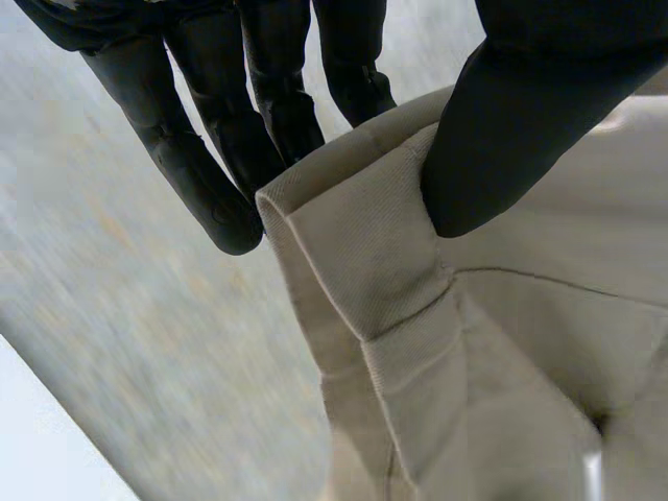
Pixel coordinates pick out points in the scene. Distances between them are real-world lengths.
The Euclidean distance from the spot at pixel (215, 325) to the spot at pixel (67, 270) measures 9.2 in.
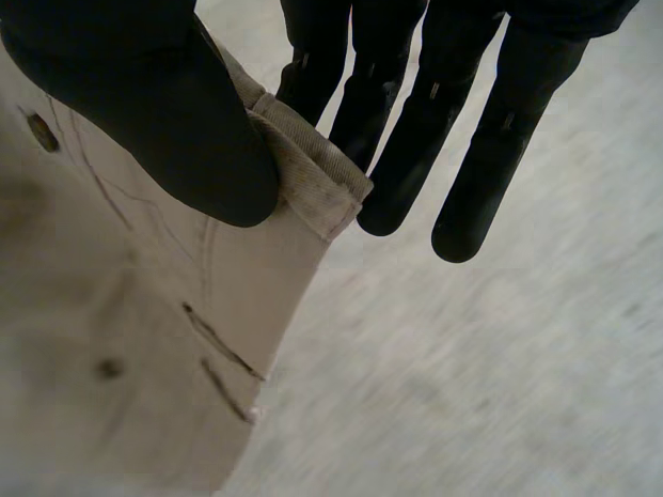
The Euclidean distance from the spot at pixel (471, 369) to the spot at pixel (642, 95) measures 23.1 in.
